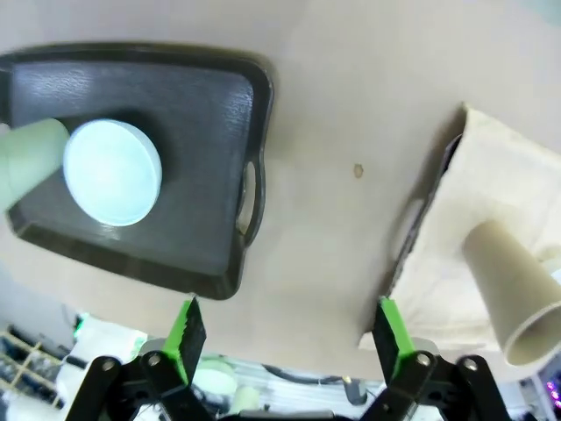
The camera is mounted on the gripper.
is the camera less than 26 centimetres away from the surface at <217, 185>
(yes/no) No
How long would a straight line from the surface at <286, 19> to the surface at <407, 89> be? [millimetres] 133
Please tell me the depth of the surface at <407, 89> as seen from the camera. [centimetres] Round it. 28
